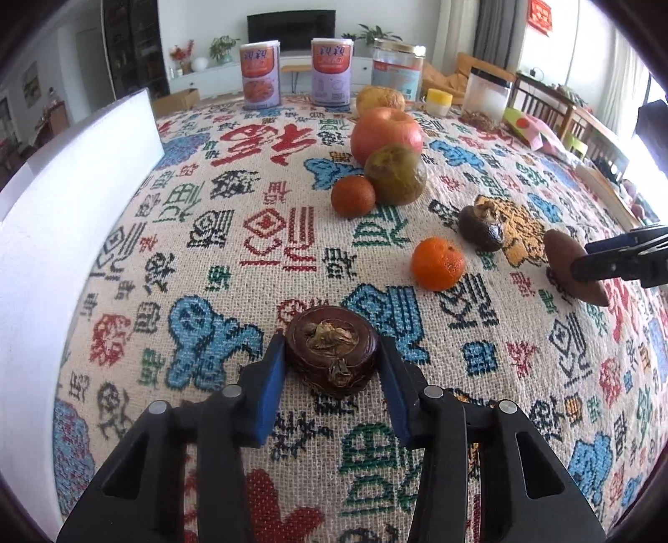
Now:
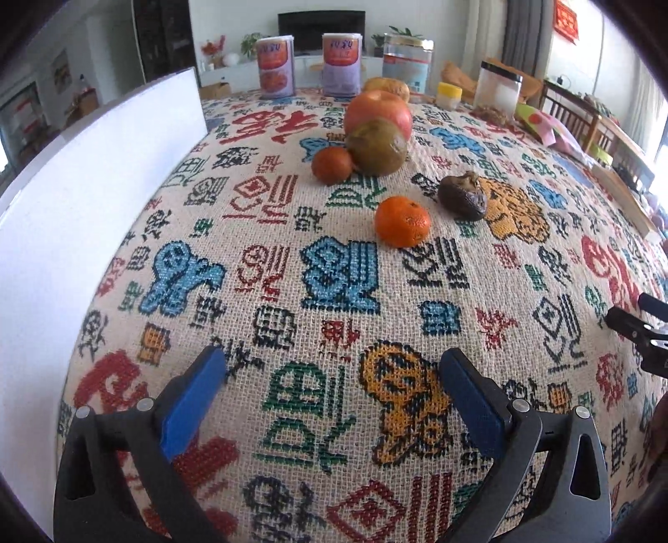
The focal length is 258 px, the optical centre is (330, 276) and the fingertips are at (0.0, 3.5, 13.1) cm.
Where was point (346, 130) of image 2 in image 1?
[355, 152]
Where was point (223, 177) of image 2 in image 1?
[228, 210]
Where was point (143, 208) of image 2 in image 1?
[134, 248]
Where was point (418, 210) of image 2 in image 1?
[456, 254]
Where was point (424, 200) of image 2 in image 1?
[446, 232]
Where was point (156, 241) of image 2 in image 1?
[164, 295]
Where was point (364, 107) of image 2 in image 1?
[375, 129]
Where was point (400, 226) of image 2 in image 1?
[441, 272]
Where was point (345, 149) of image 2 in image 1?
[365, 178]
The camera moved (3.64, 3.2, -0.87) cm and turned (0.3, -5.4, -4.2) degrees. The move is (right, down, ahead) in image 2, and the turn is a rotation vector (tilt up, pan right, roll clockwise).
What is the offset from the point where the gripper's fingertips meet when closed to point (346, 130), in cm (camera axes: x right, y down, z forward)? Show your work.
Same point in image 1: (355, 152)
Lens distortion: large, but it mostly cancels out here
Without the rotation = (355, 152) rotated by (-0.3, 5.4, 4.2) degrees = (389, 155)
Shift in x = 389 - 346 = 43 px
Pixels from centre = 389 - 330 = 59 px
Depth = (focal length * move right - pixels from centre * move ahead) / shift = (258 * 3.64 - 59 * (-0.87)) / 43 = (939.12 - (-51.33)) / 43 = 990.45 / 43 = 23.0 cm
Right of the camera ~ 1.6 cm
Down from the camera ~ -14.6 cm
Offset = (right, down, depth) - fingertips = (1.6, -14.6, 23.0) - (0.0, 3.5, 13.1) = (1.6, -18.1, 9.9) cm
Would the fingertips close on that exact spot? no
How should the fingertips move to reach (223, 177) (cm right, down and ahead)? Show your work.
Same point in image 1: (228, 210)
Lens distortion: too large to triangulate
Depth ~ 20.7 cm
Right of the camera ~ -9.7 cm
Down from the camera ~ -9.0 cm
Offset = (right, down, depth) - fingertips = (-9.7, -9.0, 20.7) - (0.0, 3.5, 13.1) = (-9.7, -12.5, 7.6) cm
Would the fingertips close on that exact spot? no
